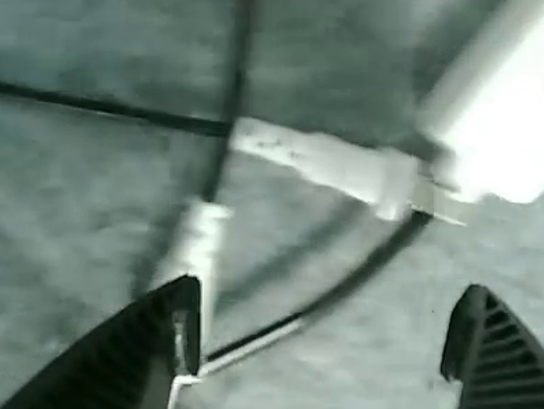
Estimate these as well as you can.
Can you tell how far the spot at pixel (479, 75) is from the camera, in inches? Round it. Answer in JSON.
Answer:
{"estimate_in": 5}
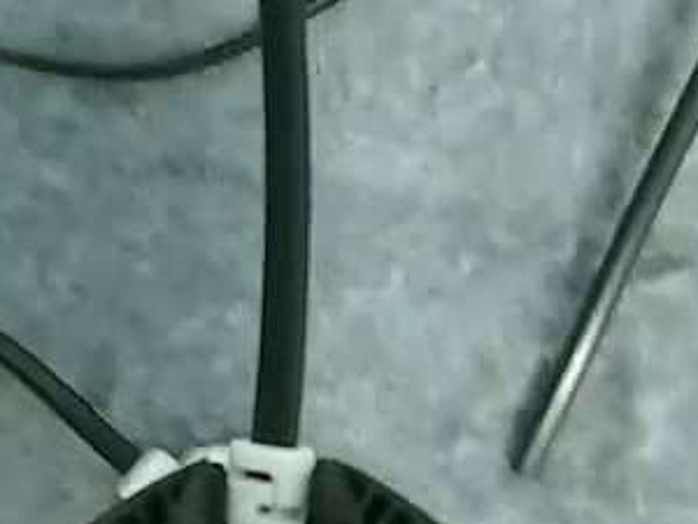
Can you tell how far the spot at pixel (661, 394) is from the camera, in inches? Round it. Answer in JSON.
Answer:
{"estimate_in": 7}
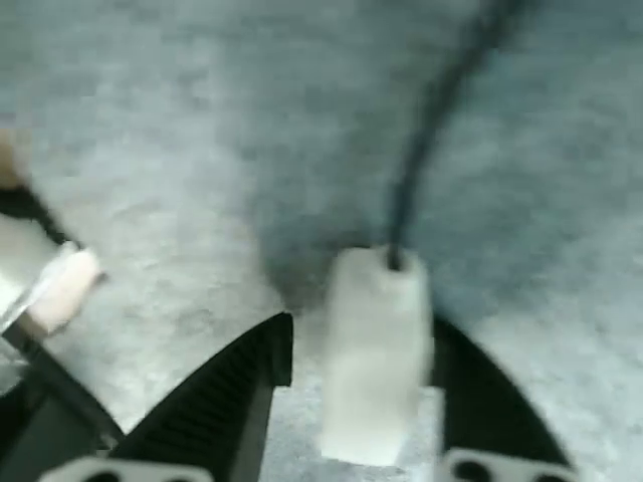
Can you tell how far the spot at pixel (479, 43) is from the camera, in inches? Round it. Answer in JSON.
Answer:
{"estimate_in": 3}
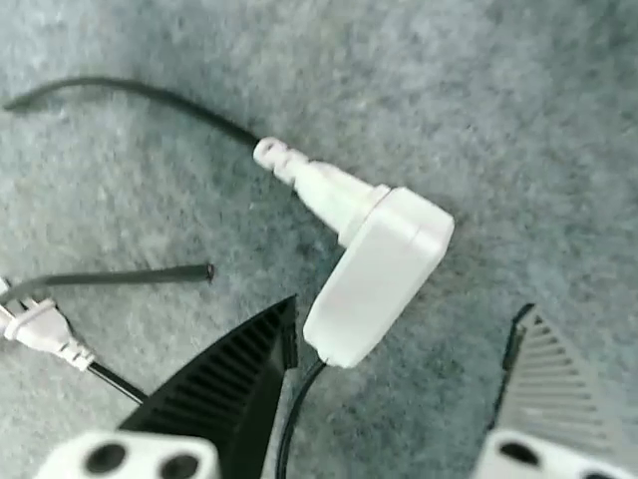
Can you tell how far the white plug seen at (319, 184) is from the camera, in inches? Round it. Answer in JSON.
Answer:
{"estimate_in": 5}
